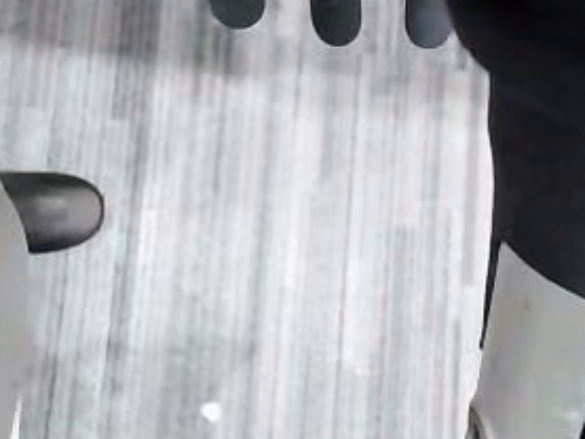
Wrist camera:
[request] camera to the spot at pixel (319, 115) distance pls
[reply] The camera is 64.3 cm from the spot at pixel (319, 115).
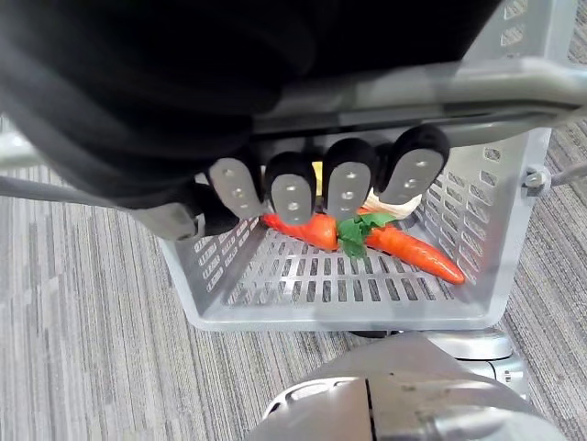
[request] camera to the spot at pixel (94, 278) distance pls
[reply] The camera is 89.6 cm from the spot at pixel (94, 278).
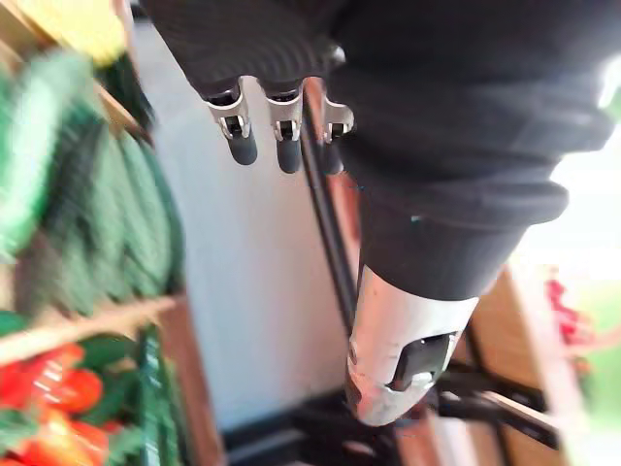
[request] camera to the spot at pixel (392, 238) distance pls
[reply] The camera is 7.9 cm from the spot at pixel (392, 238).
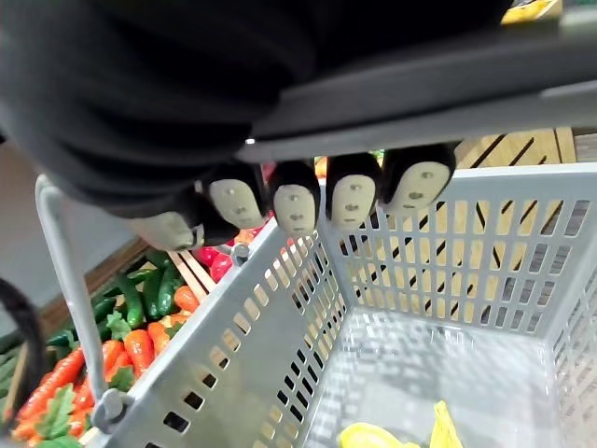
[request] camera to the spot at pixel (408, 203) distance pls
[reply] The camera is 8.9 cm from the spot at pixel (408, 203).
